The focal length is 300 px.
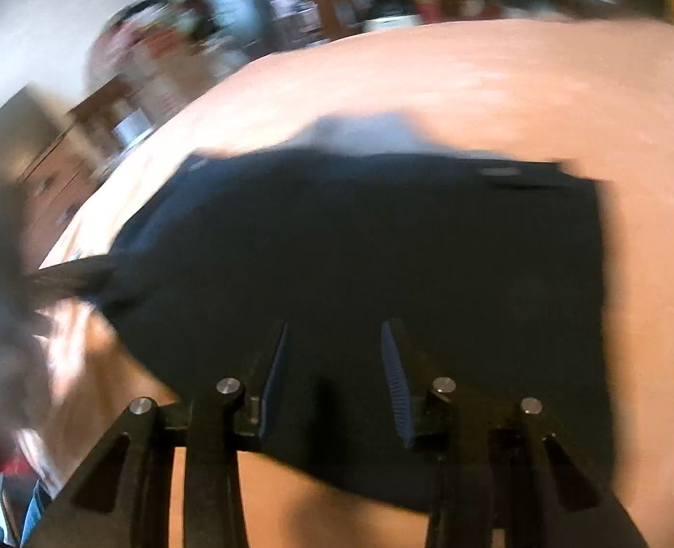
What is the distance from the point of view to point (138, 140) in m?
1.31

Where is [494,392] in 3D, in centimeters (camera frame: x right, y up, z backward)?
(8.5, -6.5, -13.7)

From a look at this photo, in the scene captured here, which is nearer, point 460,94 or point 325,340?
point 325,340

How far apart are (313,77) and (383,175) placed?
587 mm

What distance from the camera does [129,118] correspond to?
1235mm

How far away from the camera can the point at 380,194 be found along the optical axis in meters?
0.25

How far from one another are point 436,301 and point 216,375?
0.16m

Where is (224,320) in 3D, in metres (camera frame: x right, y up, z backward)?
(-0.088, -0.037, -0.221)

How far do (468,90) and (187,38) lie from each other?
1932 mm

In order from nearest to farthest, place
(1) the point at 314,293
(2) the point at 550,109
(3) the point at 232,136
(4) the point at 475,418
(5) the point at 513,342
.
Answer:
(4) the point at 475,418 → (5) the point at 513,342 → (1) the point at 314,293 → (2) the point at 550,109 → (3) the point at 232,136

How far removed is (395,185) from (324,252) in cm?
9.1

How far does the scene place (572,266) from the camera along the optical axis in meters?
0.16

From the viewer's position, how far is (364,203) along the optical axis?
25.4 cm

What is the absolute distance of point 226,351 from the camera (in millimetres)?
203

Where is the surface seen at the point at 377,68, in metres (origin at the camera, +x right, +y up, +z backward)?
(0.095, 0.478, -0.574)

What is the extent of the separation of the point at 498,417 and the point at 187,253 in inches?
12.08

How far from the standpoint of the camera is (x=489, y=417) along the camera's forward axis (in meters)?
0.07

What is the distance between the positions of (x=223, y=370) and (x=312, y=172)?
0.22m

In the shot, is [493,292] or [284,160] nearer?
[493,292]

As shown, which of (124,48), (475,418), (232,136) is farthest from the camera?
(124,48)

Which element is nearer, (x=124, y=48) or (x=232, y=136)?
(x=232, y=136)

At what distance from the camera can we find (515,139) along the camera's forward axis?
28.9 cm

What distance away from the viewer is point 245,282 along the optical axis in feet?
0.78
